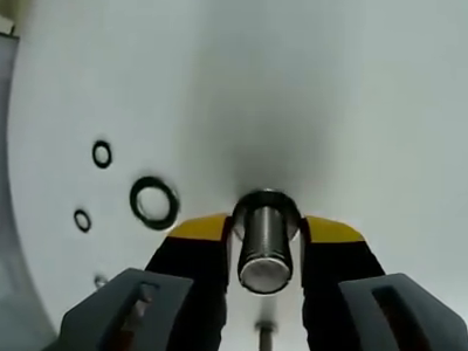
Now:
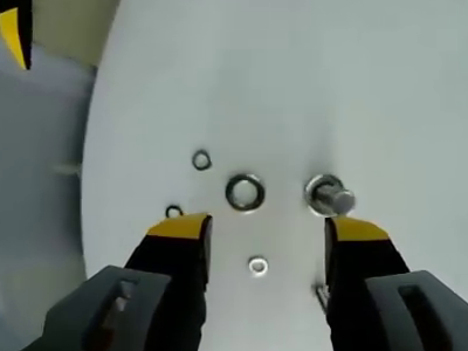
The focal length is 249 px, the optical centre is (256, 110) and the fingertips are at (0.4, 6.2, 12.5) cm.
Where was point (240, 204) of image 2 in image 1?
[148, 217]
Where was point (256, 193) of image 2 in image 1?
[169, 206]
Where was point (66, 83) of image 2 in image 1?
out of view
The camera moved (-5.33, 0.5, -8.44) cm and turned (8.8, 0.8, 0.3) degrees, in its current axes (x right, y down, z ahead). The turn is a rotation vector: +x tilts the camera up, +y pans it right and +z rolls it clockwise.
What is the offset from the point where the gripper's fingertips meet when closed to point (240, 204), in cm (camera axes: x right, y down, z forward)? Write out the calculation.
Same point in image 1: (148, 217)
Lens distortion: too large to triangulate
Estimated depth: about 20.7 cm
Right of the camera: about -1.4 cm
Down from the camera: about 8.3 cm
From the fingertips = (right, down, depth) - fingertips = (-1.4, 8.3, 20.7) - (0.4, 6.2, 12.5) = (-1.8, 2.1, 8.2) cm
Would the fingertips close on that exact spot? no
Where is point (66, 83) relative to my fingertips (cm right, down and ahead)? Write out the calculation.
Same point in image 1: out of view, so can't triangulate
Estimated depth: about 22.2 cm
Right of the camera: about -21.8 cm
Down from the camera: about -3.1 cm
From the fingertips = (right, down, depth) - fingertips = (-21.8, -3.1, 22.2) - (0.4, 6.2, 12.5) = (-22.2, -9.3, 9.7) cm
Would the fingertips close on that exact spot? no
